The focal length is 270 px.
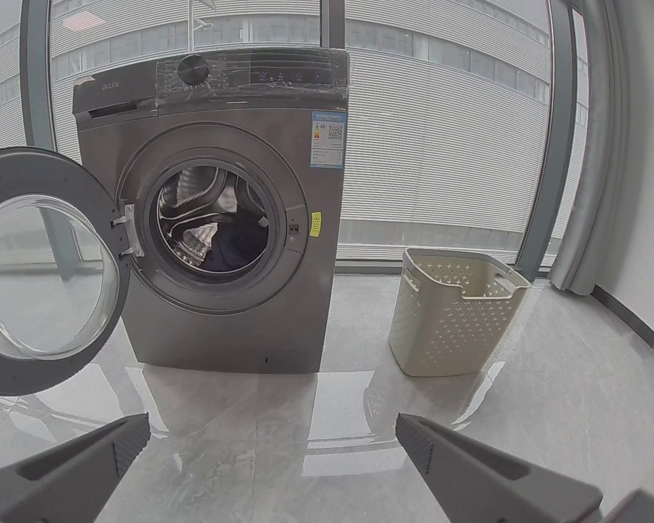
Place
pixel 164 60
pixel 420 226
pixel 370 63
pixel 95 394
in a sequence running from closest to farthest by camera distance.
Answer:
pixel 164 60 → pixel 95 394 → pixel 370 63 → pixel 420 226

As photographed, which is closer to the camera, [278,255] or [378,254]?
[278,255]

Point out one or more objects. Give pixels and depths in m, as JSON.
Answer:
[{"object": "washing machine", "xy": [223, 330], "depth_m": 0.655}]

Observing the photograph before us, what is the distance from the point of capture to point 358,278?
1428 millimetres

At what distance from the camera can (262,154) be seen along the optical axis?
50.0 cm

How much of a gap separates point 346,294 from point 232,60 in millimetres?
1035

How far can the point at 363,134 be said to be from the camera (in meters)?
1.202

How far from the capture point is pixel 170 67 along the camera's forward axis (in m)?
0.387

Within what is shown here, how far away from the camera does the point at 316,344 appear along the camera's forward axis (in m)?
0.721

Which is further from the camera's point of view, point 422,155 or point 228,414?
point 422,155

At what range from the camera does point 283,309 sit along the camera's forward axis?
25.77 inches

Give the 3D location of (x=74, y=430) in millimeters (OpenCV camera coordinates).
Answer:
(-646, 451, 410)

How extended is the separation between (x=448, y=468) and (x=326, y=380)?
763 mm

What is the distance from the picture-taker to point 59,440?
36.6 centimetres

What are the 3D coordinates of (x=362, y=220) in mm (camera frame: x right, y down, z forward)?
(189, -214, 1412)

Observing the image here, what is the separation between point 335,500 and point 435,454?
0.580 meters

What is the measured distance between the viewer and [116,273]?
1.529 feet

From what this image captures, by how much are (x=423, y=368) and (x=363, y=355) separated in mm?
205
